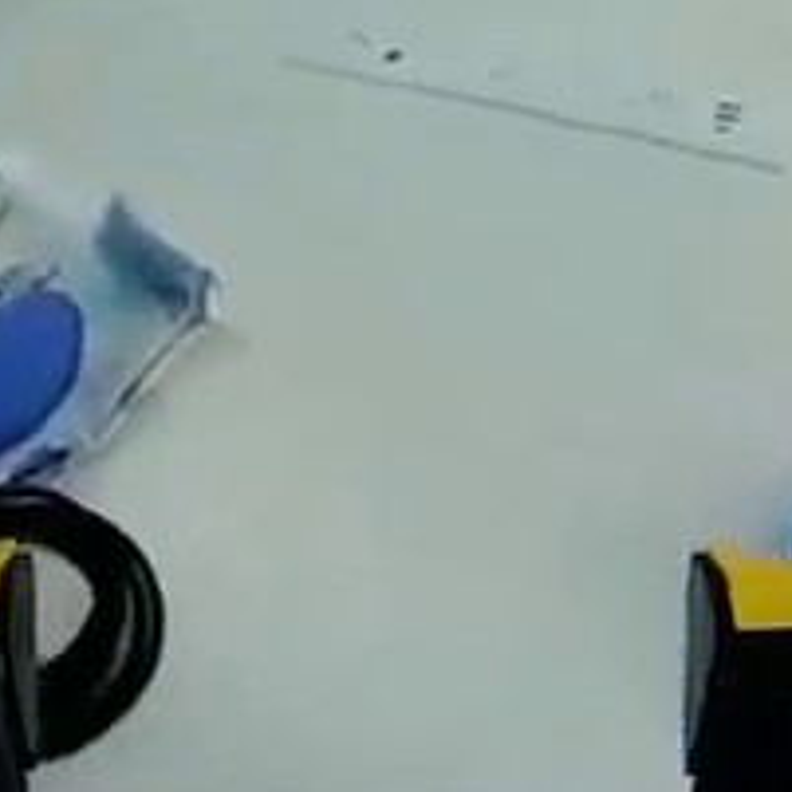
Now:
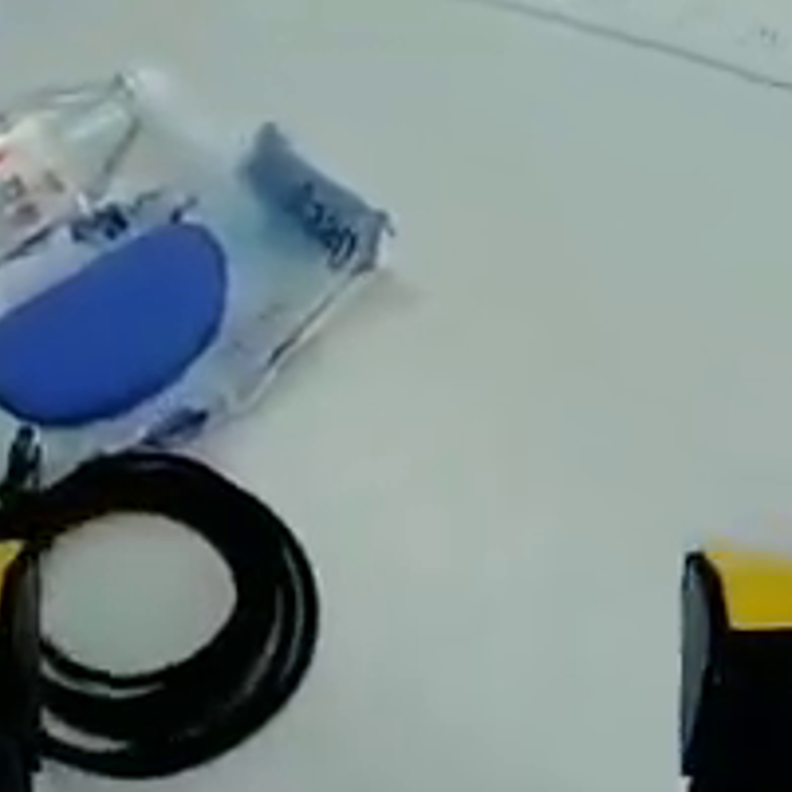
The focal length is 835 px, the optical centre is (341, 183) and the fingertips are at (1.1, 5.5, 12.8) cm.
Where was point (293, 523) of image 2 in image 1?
[142, 543]
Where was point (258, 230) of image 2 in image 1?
[110, 293]
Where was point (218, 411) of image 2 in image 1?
[77, 450]
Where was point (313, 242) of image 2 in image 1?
[154, 299]
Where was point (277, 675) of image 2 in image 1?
[125, 681]
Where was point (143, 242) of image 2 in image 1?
[13, 308]
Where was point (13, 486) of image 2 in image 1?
out of view
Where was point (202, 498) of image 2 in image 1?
[64, 525]
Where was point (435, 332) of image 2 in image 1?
[268, 376]
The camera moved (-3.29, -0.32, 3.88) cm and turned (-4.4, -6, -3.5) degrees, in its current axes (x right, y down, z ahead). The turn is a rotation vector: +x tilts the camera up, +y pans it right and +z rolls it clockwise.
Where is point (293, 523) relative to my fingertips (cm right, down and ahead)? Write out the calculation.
In image 1: (142, 543)
Lens distortion: too large to triangulate
Depth ≈ 24.3 cm
Right of the camera ≈ -1.5 cm
Down from the camera ≈ 10.5 cm
From the fingertips = (right, down, depth) - fingertips = (-1.5, 10.5, 24.3) - (1.1, 5.5, 12.8) = (-2.6, 5.0, 11.5) cm
Would closing now pinch that exact spot? no
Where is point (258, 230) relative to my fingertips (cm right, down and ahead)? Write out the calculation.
In image 1: (110, 293)
Lens distortion: too large to triangulate
Depth ≈ 32.9 cm
Right of the camera = (x - centre x) * depth / focal length = (258 - 341) * 32.9 / 835 = -3.3 cm
Down from the camera = (y - centre y) * depth / focal length = (230 - 183) * 32.9 / 835 = 1.9 cm
From the fingertips = (right, down, depth) - fingertips = (-3.3, 1.9, 32.9) - (1.1, 5.5, 12.8) = (-4.4, -3.6, 20.1) cm
Would closing now pinch that exact spot? no
